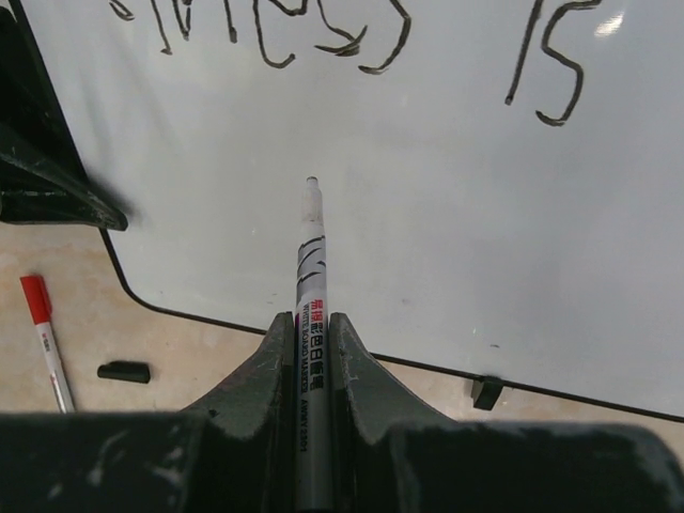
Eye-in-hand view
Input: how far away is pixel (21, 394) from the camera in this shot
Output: 0.375 m
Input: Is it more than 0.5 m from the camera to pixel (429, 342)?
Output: no
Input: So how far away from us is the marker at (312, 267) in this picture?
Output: 0.153 m
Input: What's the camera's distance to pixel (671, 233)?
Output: 0.214 m
